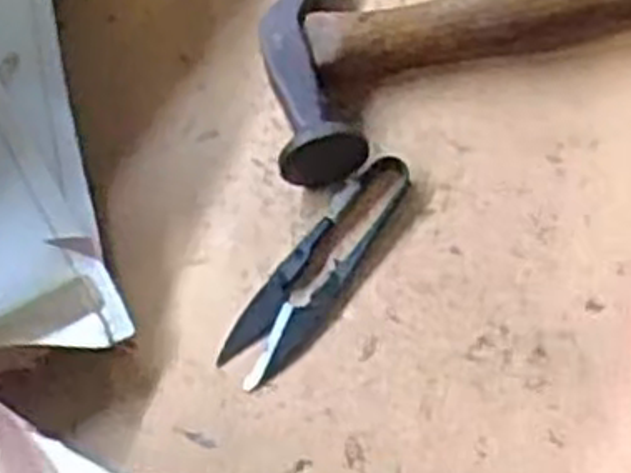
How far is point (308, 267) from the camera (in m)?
0.396
